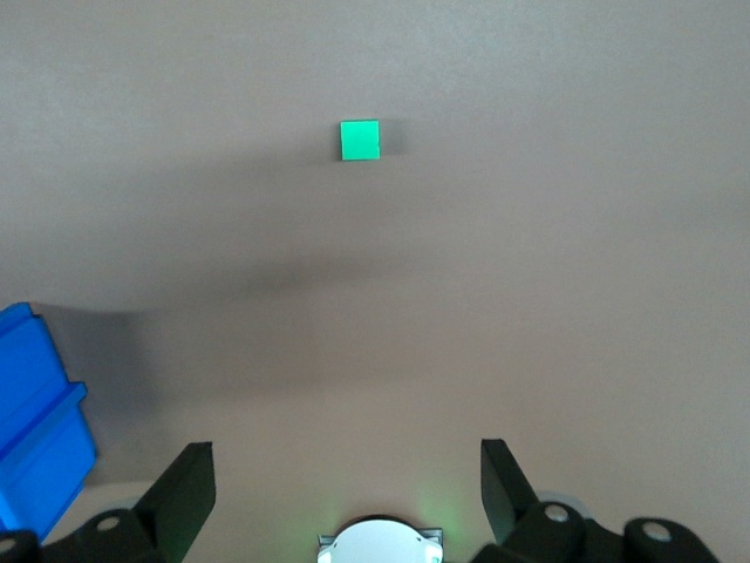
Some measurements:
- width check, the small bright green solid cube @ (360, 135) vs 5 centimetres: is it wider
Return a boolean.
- False
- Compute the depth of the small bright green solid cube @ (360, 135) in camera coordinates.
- 43.1 centimetres
